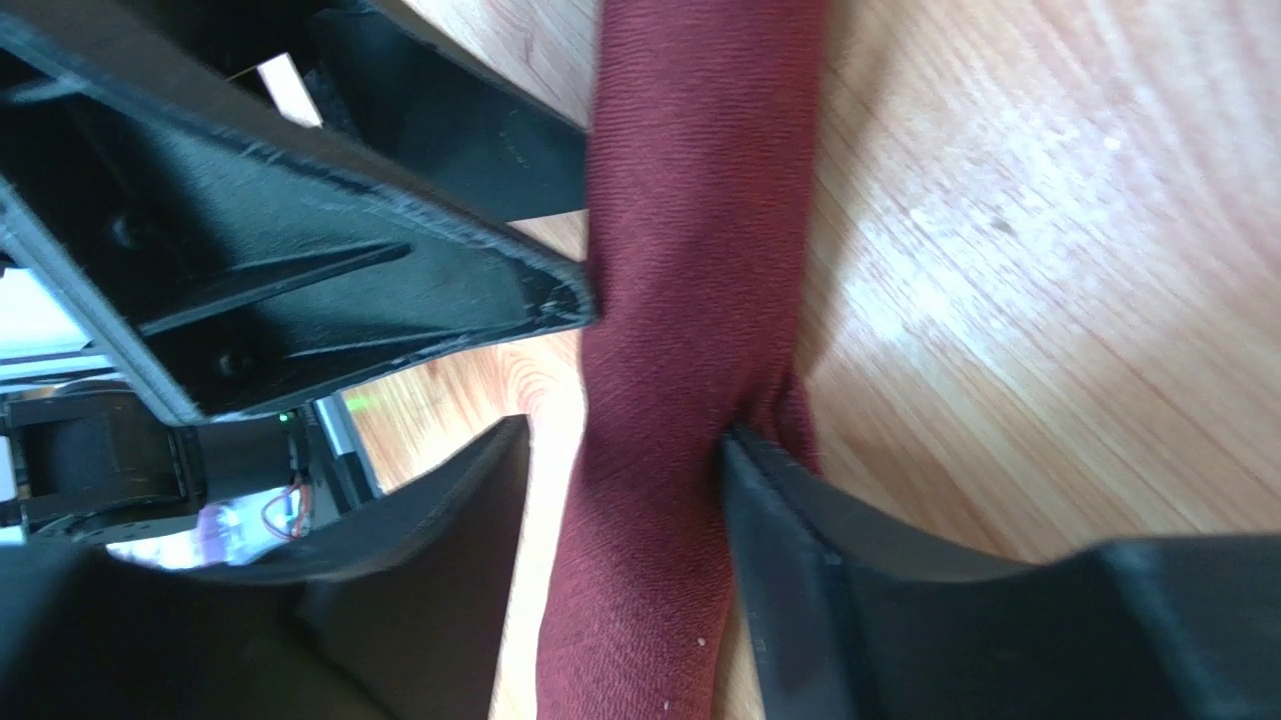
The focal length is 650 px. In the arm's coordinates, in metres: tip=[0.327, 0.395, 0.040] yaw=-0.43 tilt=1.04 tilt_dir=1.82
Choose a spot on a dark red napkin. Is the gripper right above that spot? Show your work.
Dark red napkin: at (701, 158)
Where the gripper would land: (629, 432)
Error right in the picture ≈ 0.025 m
Error up in the picture ≈ 0.058 m
Picture right, in the arm's axes = (cos(yaw), sin(yaw)) = (cos(-0.43), sin(-0.43)) = (0.909, -0.417)
Picture up, in the arm's axes = (-sin(yaw), cos(yaw)) = (0.417, 0.909)
Move = error right × picture right + error up × picture up = 0.025 × (0.909, -0.417) + 0.058 × (0.417, 0.909) = (0.047, 0.042) m
Goal = tip + move = (0.327, 0.395) + (0.047, 0.042) = (0.374, 0.437) m
Length of the move = √(0.047² + 0.042²) = 0.063 m
Lined up (within 0.02 m)? 0.063 ≥ 0.02, so no
